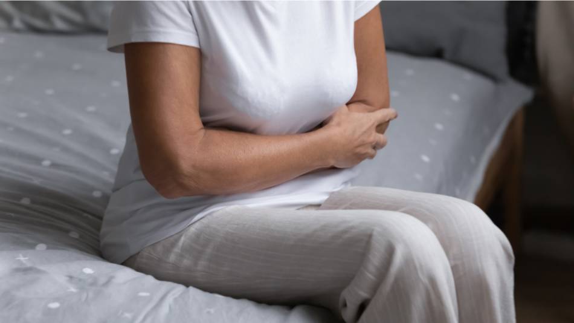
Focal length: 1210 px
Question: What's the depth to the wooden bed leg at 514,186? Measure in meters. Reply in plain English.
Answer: 2.34 m from the camera.

